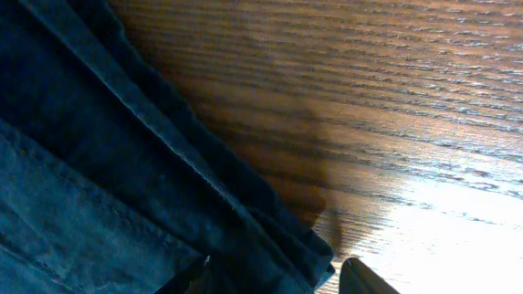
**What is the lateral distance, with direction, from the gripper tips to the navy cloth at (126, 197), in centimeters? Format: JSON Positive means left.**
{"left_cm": 5.4}

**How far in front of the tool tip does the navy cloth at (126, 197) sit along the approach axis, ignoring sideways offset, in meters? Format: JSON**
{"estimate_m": 0.020}

